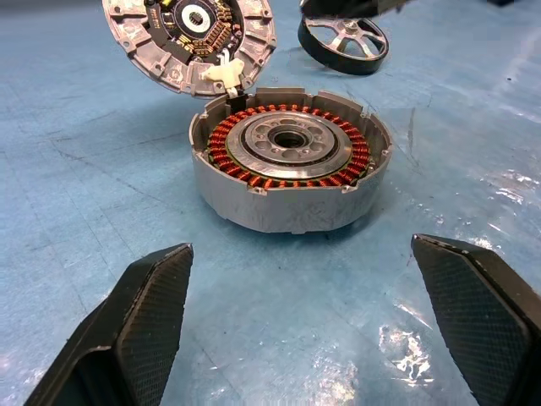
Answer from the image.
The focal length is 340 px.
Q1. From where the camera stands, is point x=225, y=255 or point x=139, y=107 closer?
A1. For point x=225, y=255 versus point x=139, y=107, closer to the camera is point x=225, y=255.

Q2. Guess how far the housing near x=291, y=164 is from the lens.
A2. Relative to the camera, the housing near x=291, y=164 sits at a depth of 143 mm.

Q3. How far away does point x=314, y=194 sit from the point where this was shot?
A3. The range from the camera to point x=314, y=194 is 124 mm.

